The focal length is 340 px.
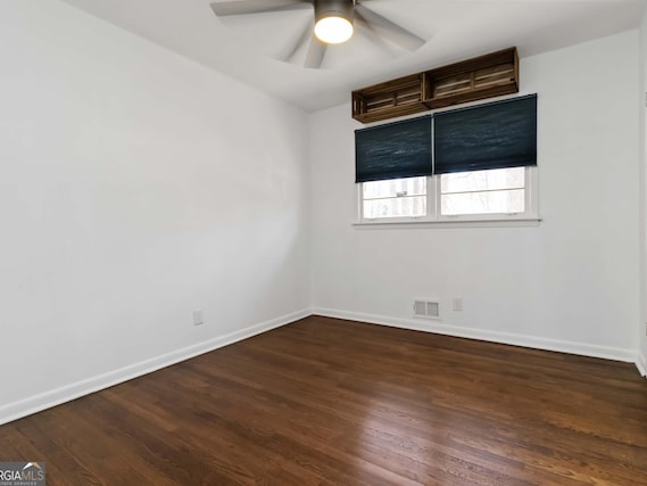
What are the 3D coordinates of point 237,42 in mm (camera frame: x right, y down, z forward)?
(-670, -1561, 2694)

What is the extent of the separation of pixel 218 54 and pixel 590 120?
309 centimetres

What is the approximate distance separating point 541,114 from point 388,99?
4.65 feet

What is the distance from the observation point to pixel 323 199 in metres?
4.28

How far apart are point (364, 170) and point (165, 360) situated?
2716 millimetres

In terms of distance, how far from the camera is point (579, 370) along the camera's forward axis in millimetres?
2445

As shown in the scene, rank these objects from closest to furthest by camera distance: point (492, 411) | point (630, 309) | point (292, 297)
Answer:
point (492, 411), point (630, 309), point (292, 297)

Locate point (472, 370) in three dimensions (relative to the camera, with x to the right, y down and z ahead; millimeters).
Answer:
(1115, 951, 2511)

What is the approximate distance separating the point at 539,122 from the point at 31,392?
4183 millimetres

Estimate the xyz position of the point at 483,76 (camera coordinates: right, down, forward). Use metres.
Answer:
(1.43, -1.48, 2.99)

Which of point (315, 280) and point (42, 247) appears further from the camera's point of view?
point (315, 280)

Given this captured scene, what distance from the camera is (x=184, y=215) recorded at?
2.98m

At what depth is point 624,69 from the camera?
8.36ft

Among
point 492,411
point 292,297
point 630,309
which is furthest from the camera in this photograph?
point 292,297

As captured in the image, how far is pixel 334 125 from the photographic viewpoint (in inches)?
162

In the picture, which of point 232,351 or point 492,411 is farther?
point 232,351

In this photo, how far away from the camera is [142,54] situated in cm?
268

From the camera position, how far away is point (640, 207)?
2463mm

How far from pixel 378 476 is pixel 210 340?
2.13 metres

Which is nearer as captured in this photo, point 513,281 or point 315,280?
point 513,281

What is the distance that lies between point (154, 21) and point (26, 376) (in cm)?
245

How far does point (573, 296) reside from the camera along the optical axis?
2.78m

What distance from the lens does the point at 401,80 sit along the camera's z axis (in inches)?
129
